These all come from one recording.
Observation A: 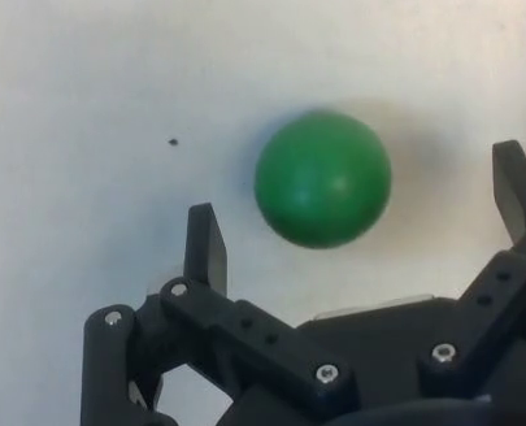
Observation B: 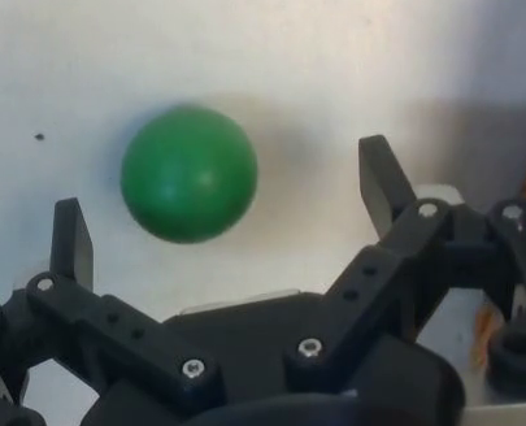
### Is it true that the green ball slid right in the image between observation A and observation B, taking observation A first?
no

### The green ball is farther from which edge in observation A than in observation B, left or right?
left

